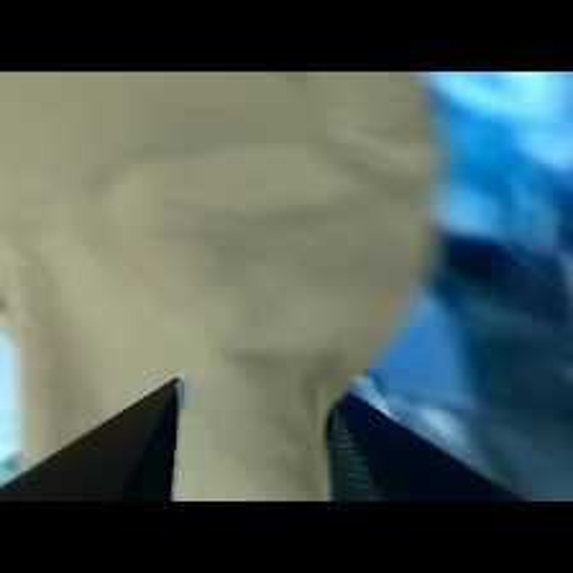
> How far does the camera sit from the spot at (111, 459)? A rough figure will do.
137 mm
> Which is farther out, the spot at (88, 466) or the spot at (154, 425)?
the spot at (154, 425)
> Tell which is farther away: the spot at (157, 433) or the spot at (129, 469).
the spot at (157, 433)
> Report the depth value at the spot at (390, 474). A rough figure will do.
137 mm
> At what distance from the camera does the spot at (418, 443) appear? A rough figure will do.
149 mm
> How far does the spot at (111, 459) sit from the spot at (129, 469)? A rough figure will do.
5 mm
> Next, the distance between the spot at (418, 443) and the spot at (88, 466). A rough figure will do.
81 mm
